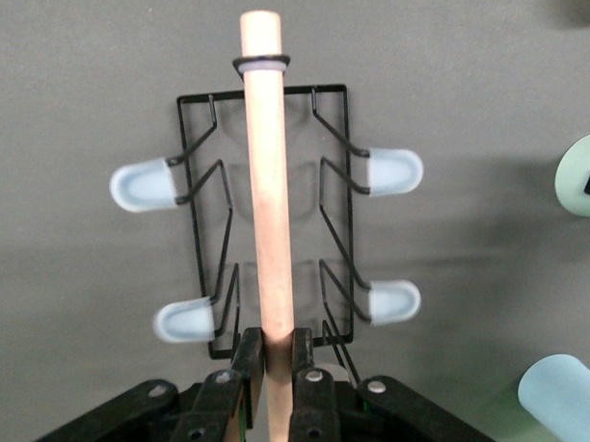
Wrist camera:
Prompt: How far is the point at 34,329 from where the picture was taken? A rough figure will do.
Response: About 33 cm.

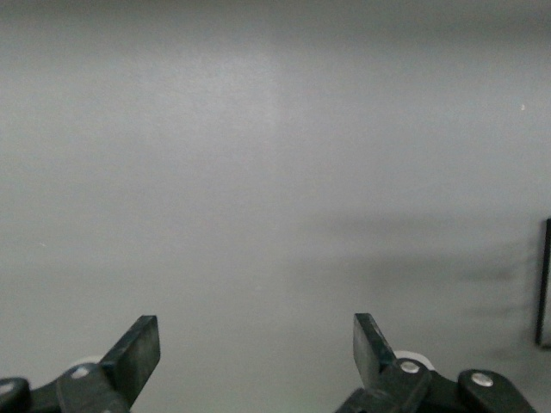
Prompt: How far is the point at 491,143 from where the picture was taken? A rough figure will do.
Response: About 50 cm.

